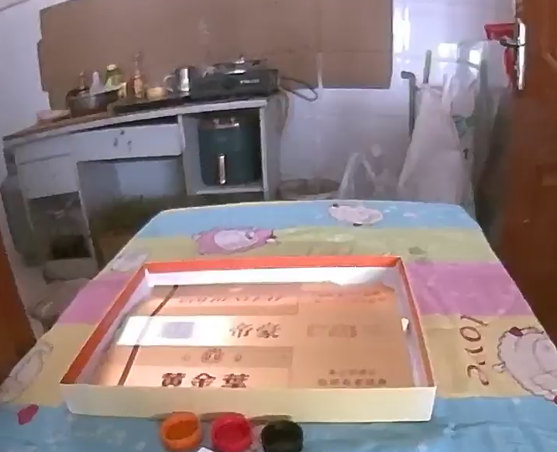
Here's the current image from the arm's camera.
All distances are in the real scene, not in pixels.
**What is the distance between the spot at pixel (526, 58) and the spot at pixel (183, 149), measured point to point? Roughly is fine. Answer in a sentence.**
From the spot at pixel (526, 58) to the spot at pixel (183, 149) it is 132 centimeters.

**When you look at this photo, can you tell me which of the two, the spot at pixel (526, 58) or the spot at pixel (415, 90), is positioned farther away from the camera that took it? Answer in a sentence.**
When the spot at pixel (526, 58) and the spot at pixel (415, 90) are compared by camera distance, the farther is the spot at pixel (415, 90).

**depth from camera for the spot at pixel (424, 408)
Roughly is fine. Answer in a sentence.**
Along the camera's viewing axis, the spot at pixel (424, 408) is 32 centimeters out.

**Tell me the distance from the viewpoint to the spot at pixel (298, 151). Roughly is fine. Answer in a sentence.**
The camera sees the spot at pixel (298, 151) at a depth of 228 centimeters.

**What is the depth value of the spot at pixel (183, 149)? Roughly is fine. Answer in a sentence.**
Along the camera's viewing axis, the spot at pixel (183, 149) is 190 centimeters out.

**Please report the distance between the lens and the spot at pixel (186, 131). Roughly is fine. Answer in a sentence.**
The z-distance from the camera to the spot at pixel (186, 131) is 189 centimeters.

